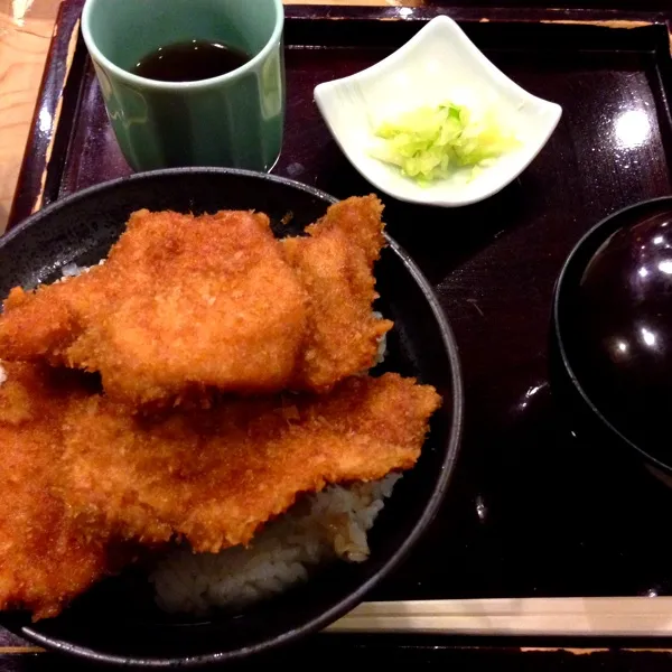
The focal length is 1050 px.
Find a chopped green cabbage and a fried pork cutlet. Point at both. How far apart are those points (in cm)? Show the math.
Chopped green cabbage: at (441, 141), depth: about 44.9 cm
Fried pork cutlet: at (235, 458), depth: about 33.4 cm
Offset across the image: about 14.4 cm
Depth offset = 44.9 - 33.4 = 11.5 cm
Total distance = sqrt(offset across the image^2 + depth offset^2) = sqrt(14.4^2 + 11.5^2) = 18.4 cm
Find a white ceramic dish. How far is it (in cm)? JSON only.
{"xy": [434, 83], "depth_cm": 47.9}
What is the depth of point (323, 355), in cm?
33.9
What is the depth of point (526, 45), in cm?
48.9
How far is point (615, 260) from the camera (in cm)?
36.0
